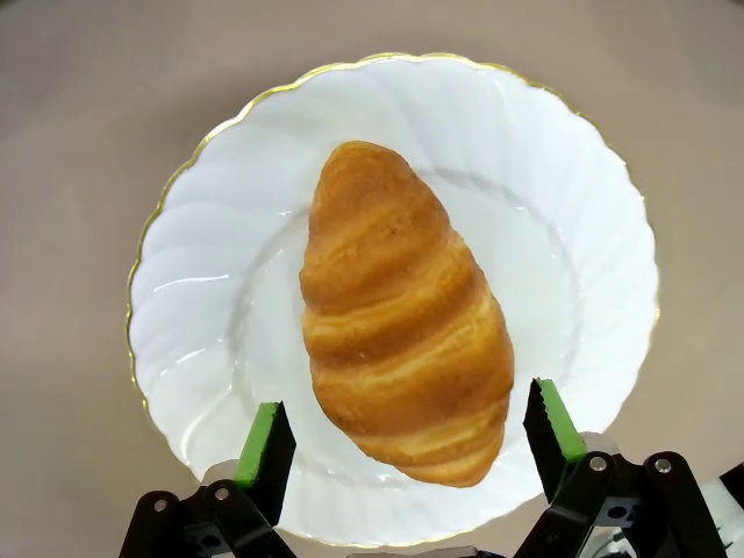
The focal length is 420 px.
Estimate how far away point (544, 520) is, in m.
0.077
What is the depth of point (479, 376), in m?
0.123
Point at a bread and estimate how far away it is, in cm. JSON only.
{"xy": [401, 315], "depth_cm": 11.8}
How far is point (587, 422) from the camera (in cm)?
18.8
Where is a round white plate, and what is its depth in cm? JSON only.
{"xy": [581, 209], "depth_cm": 14.7}
